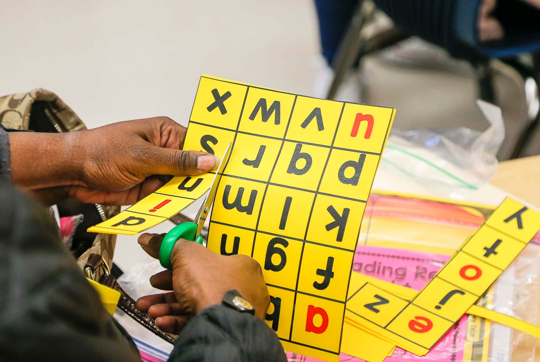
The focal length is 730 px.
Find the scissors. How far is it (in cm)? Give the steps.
Position in the image: (198, 220)
Edge pixels: (162, 266), (231, 143)
Apparent size = √((231 − 162)² + (266 − 143)²) = 141 px
Physical size ≈ 15.6 cm
Distance from the camera = focal length × physical size ÷ apparent size = 730 × 15.6 ÷ 141 = 80.8 cm
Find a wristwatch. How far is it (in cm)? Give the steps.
Position in the image: (237, 302)
Edge pixels: (224, 295), (254, 312)
Apparent size = √((254 − 224)² + (312 − 295)²) = 34 px
Physical size ≈ 3.4 cm
Distance from the camera = focal length × physical size ÷ apparent size = 730 × 3.4 ÷ 34 = 73.0 cm
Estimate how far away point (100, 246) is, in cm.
87.6
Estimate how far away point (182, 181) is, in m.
0.88
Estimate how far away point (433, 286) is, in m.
0.92
